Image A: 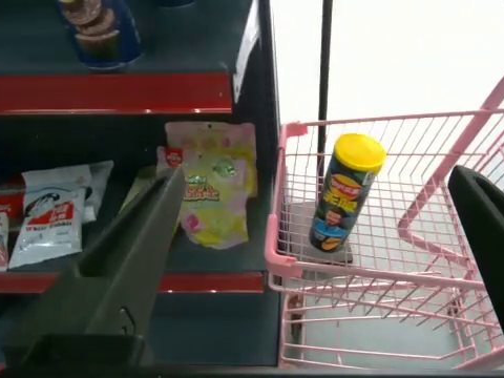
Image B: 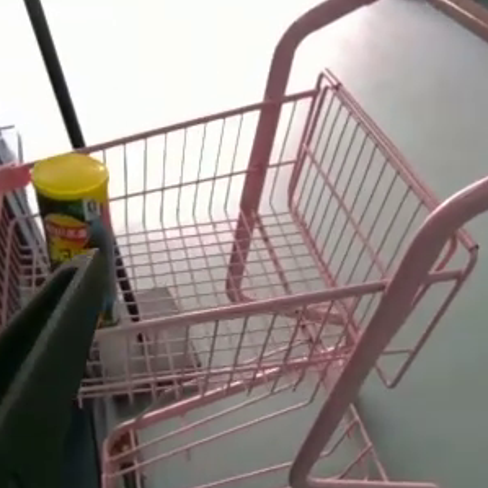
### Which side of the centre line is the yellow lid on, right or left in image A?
right

